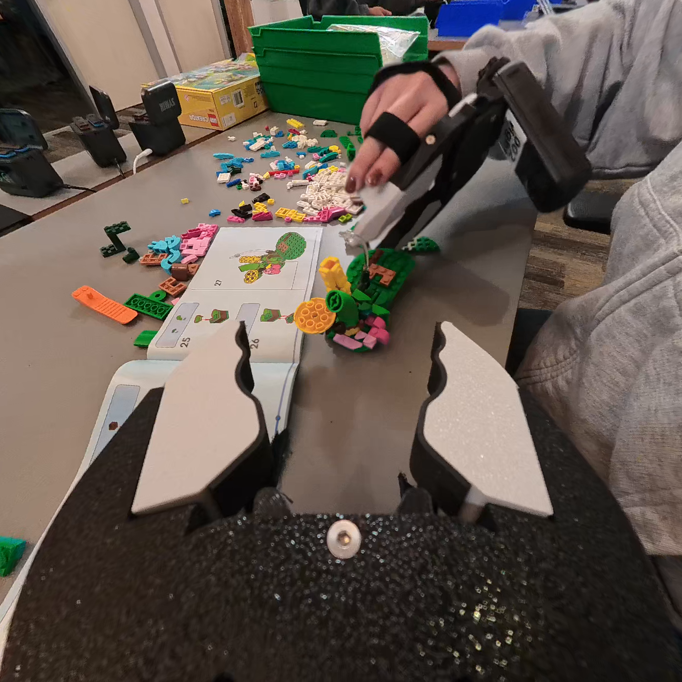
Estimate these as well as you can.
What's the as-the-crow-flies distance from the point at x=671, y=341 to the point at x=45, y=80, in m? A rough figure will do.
4.68 metres
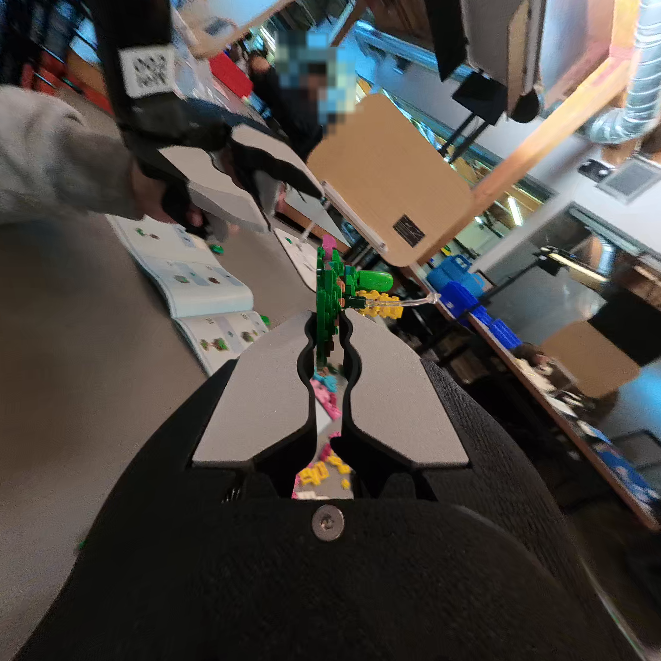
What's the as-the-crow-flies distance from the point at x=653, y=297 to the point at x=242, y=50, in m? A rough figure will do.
4.75 metres
